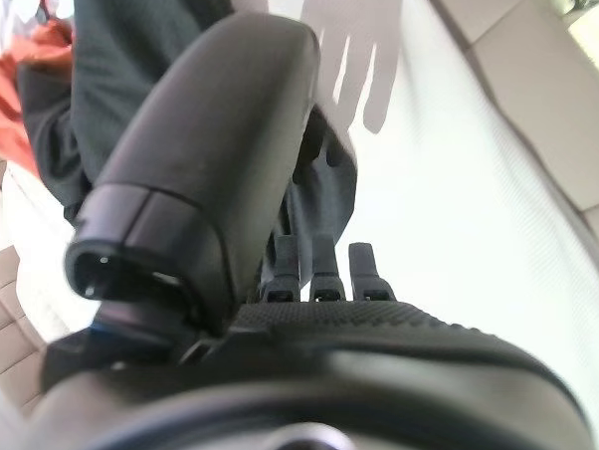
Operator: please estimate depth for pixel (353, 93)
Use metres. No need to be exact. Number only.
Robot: 0.31
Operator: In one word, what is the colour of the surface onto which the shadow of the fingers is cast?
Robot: White
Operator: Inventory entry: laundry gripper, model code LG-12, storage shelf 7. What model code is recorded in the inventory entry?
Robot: Model code LG-12
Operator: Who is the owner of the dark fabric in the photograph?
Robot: The photograph does not show who owns the dark fabric.
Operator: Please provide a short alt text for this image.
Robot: A black robotic gripper is held above a white surface with dark and orange fabric nearby.
